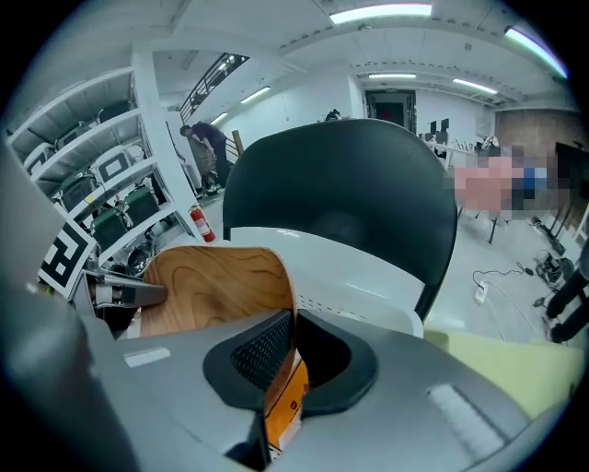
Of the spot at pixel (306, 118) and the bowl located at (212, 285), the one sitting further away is the spot at pixel (306, 118).
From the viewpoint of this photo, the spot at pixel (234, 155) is 3769 mm away.
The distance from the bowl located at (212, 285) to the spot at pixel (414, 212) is 266 mm.
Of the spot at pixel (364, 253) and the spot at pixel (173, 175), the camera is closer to the spot at pixel (364, 253).
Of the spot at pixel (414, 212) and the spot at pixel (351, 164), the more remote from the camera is the spot at pixel (351, 164).
